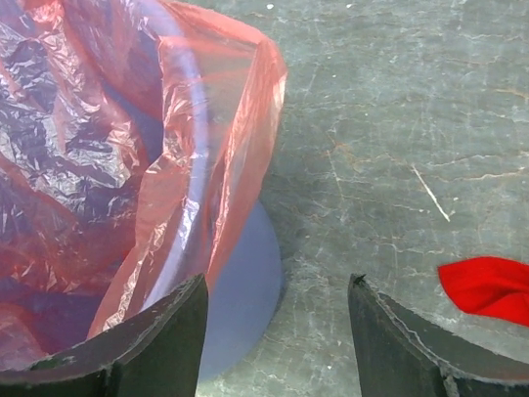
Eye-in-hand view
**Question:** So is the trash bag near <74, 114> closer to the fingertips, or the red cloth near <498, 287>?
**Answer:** trash bag

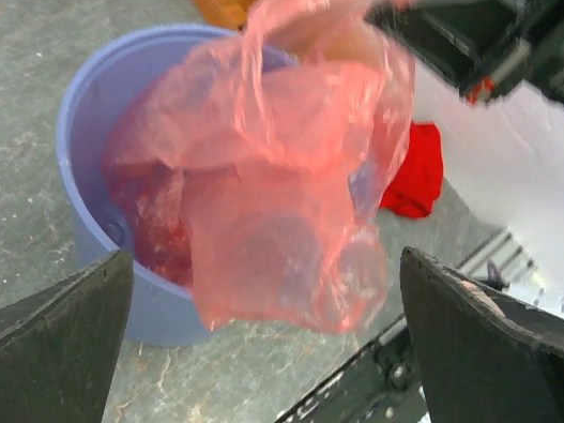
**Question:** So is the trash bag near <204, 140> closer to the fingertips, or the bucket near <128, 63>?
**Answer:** trash bag

